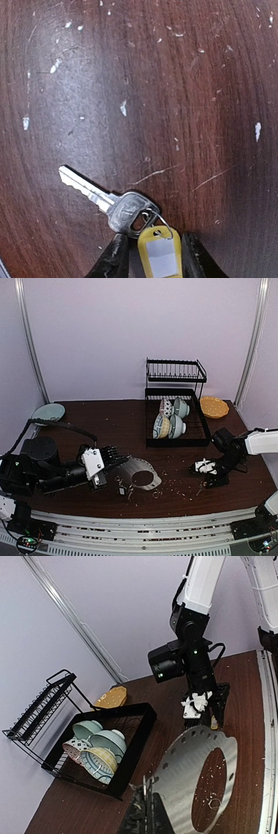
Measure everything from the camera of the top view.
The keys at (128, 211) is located 2.3 cm from the end effector's fingertips.
